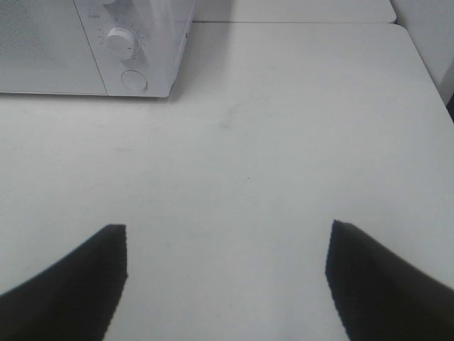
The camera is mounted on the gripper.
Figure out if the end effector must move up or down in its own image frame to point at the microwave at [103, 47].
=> up
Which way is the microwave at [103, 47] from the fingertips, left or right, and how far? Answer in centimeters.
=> left by 15.5 cm
